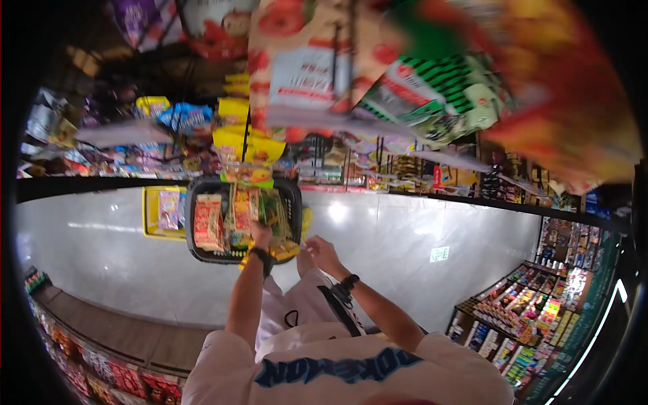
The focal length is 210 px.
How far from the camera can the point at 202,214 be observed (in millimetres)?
784

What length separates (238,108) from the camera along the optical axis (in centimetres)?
37.0

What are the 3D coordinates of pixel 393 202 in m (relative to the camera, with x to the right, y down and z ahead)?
(0.488, -0.079, 1.623)

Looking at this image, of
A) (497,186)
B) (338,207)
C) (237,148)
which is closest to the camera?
(237,148)

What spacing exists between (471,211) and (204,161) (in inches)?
93.19

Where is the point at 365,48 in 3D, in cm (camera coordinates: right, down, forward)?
(3.8, -19.1, 18.6)

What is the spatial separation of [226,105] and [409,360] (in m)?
0.597

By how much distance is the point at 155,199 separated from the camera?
0.913 meters

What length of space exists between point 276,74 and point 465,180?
78.6 centimetres

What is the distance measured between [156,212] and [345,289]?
121.1cm

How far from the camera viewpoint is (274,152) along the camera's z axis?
44.2cm

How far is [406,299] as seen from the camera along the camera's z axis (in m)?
1.888

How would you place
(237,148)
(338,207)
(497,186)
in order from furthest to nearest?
(338,207)
(497,186)
(237,148)

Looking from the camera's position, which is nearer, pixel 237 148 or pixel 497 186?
pixel 237 148

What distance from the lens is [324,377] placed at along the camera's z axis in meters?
0.227

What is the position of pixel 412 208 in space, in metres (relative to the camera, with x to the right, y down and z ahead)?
(0.684, -0.028, 1.693)

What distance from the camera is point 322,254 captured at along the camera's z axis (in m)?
0.593

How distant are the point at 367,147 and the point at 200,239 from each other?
0.779 meters

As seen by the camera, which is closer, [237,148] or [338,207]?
[237,148]

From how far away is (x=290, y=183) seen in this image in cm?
92.1

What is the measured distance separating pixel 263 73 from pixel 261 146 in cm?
22.4

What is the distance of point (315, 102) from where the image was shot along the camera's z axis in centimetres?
27.3
